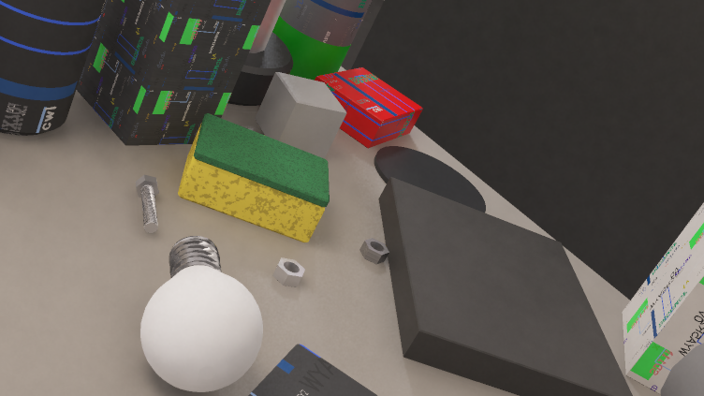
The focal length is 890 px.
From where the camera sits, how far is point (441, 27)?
3.622 ft

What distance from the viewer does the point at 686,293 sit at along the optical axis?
589 millimetres

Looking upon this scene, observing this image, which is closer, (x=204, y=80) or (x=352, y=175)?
(x=204, y=80)

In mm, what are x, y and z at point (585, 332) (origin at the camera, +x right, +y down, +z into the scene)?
(156, 90, 595)

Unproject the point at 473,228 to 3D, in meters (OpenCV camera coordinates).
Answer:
(0.089, 0.023, 0.654)

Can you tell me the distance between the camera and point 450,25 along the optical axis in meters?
1.095

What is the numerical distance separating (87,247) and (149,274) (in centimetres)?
3.6

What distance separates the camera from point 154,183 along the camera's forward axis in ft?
1.751

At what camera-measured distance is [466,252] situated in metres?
0.617

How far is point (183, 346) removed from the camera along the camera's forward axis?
0.387m

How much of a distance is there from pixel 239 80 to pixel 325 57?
140 millimetres

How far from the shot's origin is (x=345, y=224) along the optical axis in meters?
0.622

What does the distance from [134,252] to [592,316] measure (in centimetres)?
31.9

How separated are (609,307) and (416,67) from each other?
1.695 feet

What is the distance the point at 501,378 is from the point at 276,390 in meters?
0.153

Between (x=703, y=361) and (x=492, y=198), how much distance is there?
0.389m

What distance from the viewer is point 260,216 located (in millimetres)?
564

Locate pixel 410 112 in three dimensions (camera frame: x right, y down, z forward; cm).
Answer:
(5.1, -7.5, 78.4)

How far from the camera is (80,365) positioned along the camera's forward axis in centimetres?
40.3
